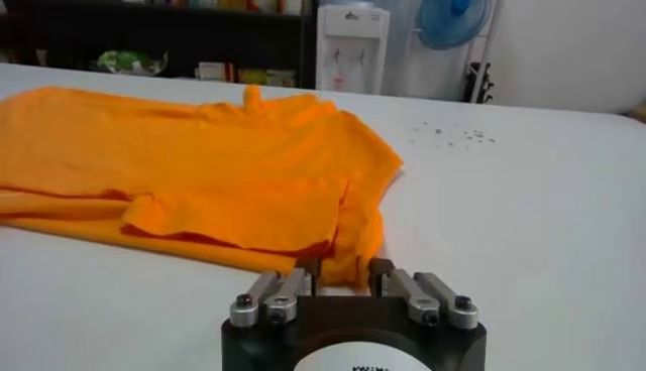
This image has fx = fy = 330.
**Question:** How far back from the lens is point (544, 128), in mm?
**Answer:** About 445 millimetres.

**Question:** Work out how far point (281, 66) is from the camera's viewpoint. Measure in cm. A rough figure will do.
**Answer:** About 183 centimetres.

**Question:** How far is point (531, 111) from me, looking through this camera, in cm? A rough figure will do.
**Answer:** About 50 centimetres.

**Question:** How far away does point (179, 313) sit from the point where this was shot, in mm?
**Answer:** About 186 millimetres.

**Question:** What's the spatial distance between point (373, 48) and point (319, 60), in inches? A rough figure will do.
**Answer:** About 10 inches.

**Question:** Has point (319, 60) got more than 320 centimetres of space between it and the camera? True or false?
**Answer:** False.

